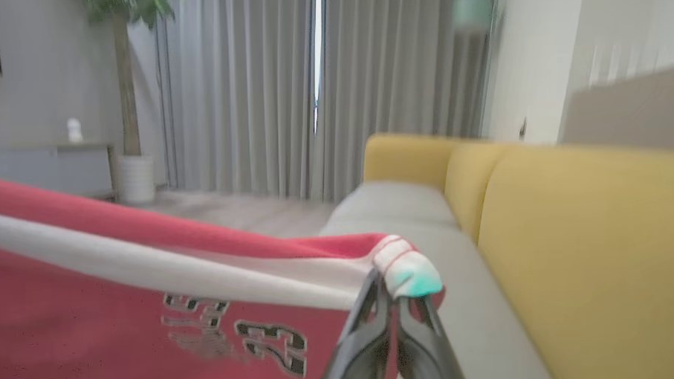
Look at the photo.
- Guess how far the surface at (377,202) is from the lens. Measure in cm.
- about 174.3 centimetres
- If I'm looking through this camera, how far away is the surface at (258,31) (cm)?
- about 347.9 centimetres
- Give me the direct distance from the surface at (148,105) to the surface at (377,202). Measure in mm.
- about 2660 millimetres
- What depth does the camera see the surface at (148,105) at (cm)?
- about 354.4 centimetres
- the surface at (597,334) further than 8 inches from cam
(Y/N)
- Y
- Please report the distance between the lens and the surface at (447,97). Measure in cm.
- about 322.9 centimetres
